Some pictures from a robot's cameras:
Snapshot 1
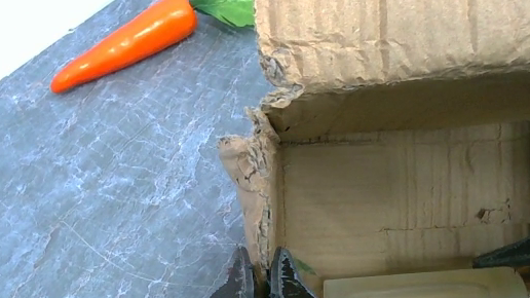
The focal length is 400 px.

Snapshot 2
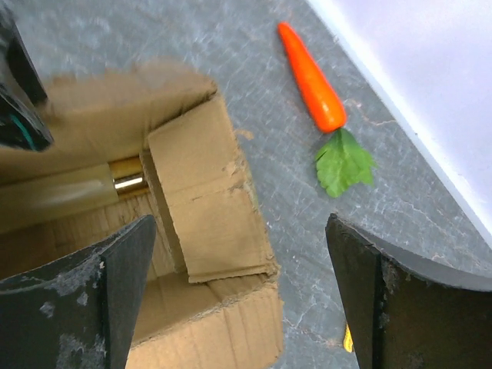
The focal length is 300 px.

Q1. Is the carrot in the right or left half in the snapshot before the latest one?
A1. left

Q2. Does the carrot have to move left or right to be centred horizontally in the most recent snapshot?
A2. left

